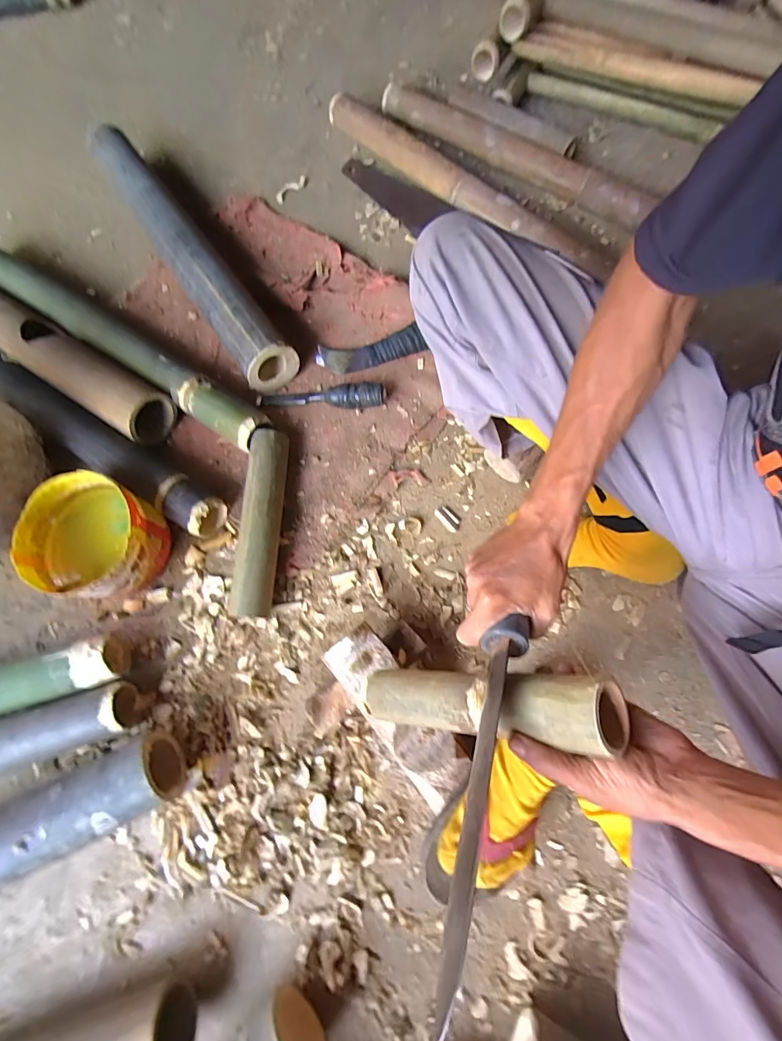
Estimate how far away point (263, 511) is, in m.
0.569
